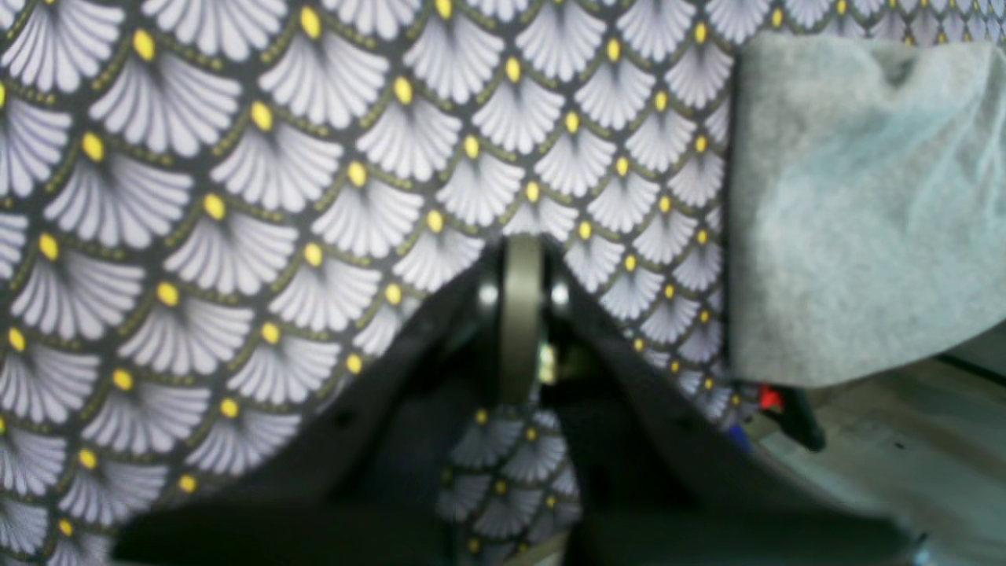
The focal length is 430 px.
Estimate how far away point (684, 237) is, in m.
0.18
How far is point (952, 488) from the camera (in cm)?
141.7
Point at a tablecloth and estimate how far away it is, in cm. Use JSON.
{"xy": [236, 237], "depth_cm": 12.2}
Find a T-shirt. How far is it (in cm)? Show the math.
Position in the image: (857, 211)
Edges: (866, 39), (866, 374)
Span in pixels = 374 - 39 = 335 px
True span ~ 15.0 cm
Depth = focal length * true span / span in pixels = 430 * 15.0 / 335 = 19.3 cm
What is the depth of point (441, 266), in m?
0.14
